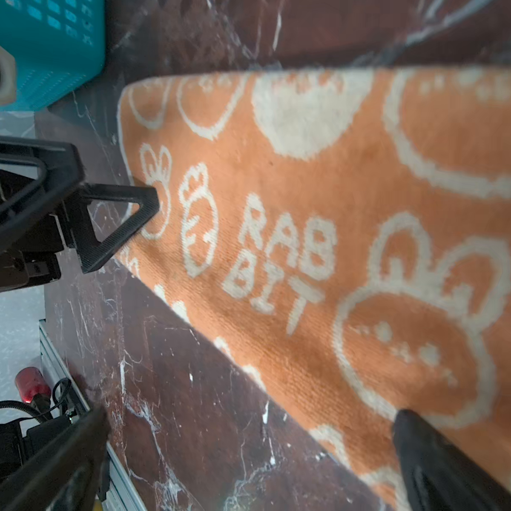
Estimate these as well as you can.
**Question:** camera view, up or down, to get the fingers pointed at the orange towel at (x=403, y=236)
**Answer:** In image space, the end effector points at the orange towel after moving up.

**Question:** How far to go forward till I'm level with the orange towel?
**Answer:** The remaining forward travel before the fingers are even with the orange towel is 30 mm.

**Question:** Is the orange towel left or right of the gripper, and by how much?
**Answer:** The arm's lateral step to align the jaws with the orange towel is 56 mm to the right.

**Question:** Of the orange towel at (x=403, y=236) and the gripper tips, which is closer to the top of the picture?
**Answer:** The orange towel at (x=403, y=236) is nearer the top of the picture than the gripper tips.

